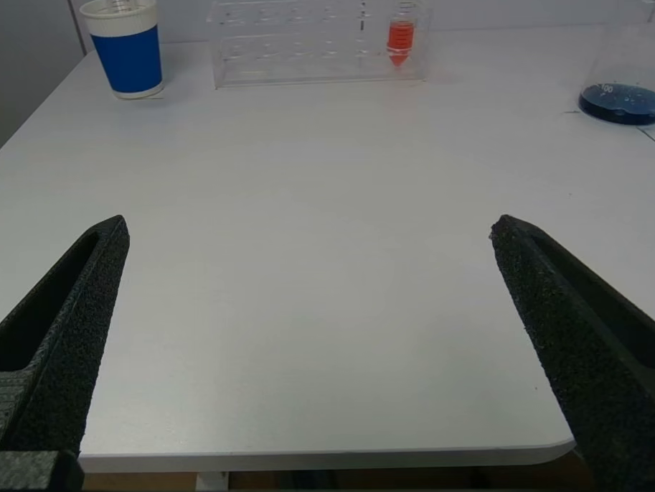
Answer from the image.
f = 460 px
The surface at [63, 59] or the surface at [382, 240]: which one is nearer the camera?
The surface at [382, 240].
Range to the surface at [123, 332]?
26.3 centimeters.
Which one is closer to the lens, the surface at [230, 144] or the surface at [518, 209], in this image?
The surface at [518, 209].
Report the depth value at the surface at [170, 225].
33.8 centimeters.
How much distance separates the camera from the surface at [434, 75]?
55.1 centimeters.
Estimate the distance that separates the surface at [382, 240] and the surface at [63, 59].
65.2 centimeters.
I need the actual distance from the surface at [434, 75] to the surface at [518, 209], not the on-screen one.
25.9 centimeters.
